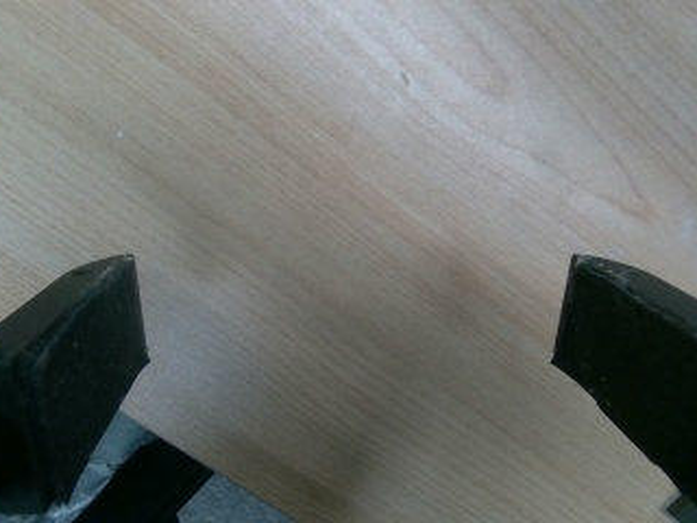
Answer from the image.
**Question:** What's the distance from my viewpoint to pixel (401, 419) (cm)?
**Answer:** 12.7 centimetres

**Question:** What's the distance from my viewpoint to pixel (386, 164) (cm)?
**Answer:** 11.6 centimetres

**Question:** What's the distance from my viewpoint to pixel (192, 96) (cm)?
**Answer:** 11.1 centimetres

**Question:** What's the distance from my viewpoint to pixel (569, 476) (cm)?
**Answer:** 13.3 centimetres

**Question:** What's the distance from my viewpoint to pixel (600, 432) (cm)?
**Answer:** 13.1 centimetres

